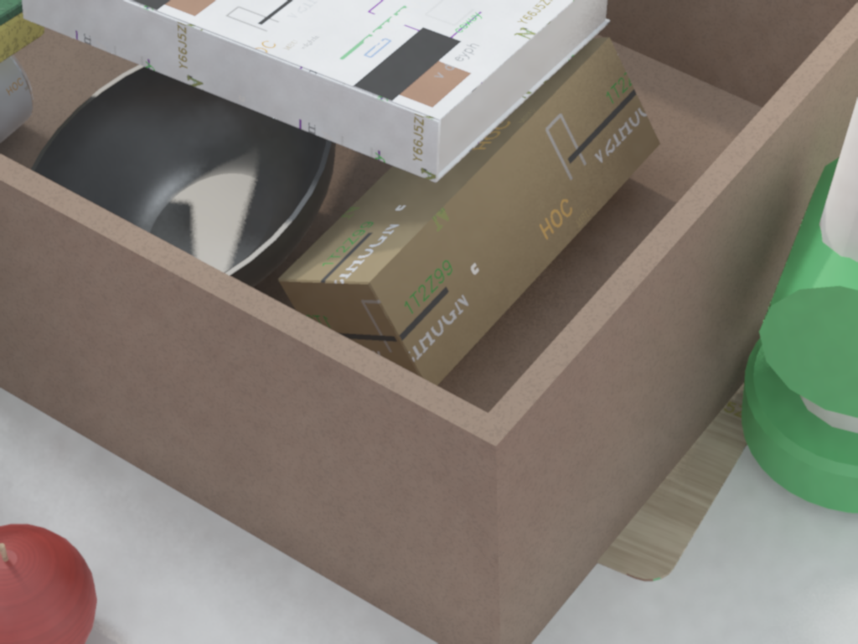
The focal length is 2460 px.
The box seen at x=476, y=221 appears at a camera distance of 120.2 cm.
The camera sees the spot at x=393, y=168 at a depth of 125.1 cm.
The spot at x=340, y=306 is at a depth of 118.4 cm.
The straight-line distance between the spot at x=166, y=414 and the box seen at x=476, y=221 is 18.0 cm.
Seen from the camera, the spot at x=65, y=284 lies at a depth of 112.8 cm.
